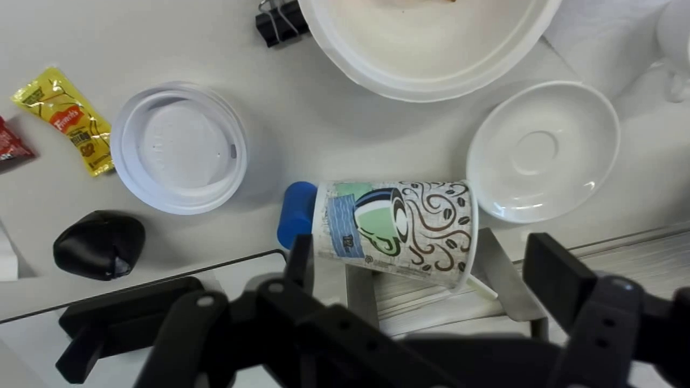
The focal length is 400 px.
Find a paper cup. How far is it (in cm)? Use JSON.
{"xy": [396, 231], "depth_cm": 26.8}
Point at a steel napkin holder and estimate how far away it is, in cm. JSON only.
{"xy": [509, 279], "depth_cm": 31.1}
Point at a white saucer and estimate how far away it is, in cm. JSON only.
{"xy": [543, 152], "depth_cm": 33.2}
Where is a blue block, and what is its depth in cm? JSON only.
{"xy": [297, 213], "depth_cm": 28.5}
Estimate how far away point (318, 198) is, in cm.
28.8
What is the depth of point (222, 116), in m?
0.282
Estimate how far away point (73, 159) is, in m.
0.315
